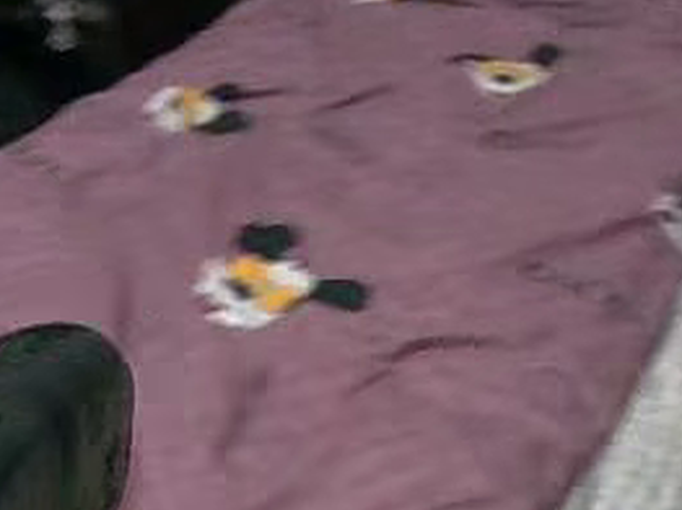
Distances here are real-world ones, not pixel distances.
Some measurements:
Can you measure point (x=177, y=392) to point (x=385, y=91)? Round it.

Approximately 48 centimeters.

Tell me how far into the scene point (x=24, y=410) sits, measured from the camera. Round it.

Approximately 8 centimeters.

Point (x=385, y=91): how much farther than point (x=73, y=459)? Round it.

Approximately 97 centimeters.

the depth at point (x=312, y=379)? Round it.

Approximately 68 centimeters.

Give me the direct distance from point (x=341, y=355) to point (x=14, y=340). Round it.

Approximately 60 centimeters.

